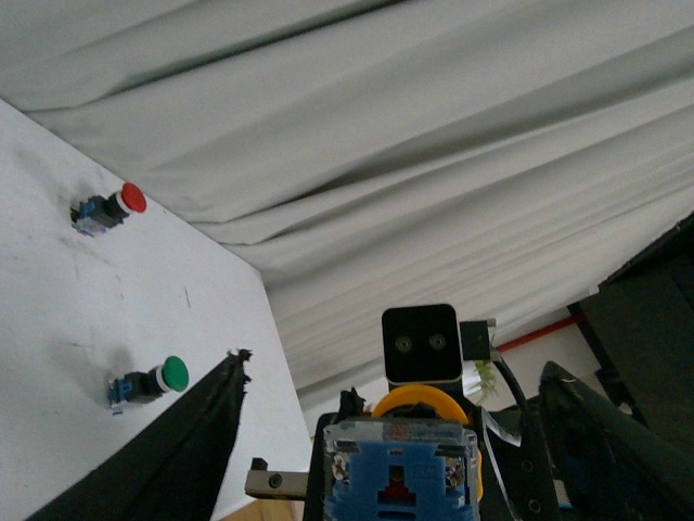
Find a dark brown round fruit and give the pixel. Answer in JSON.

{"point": null}

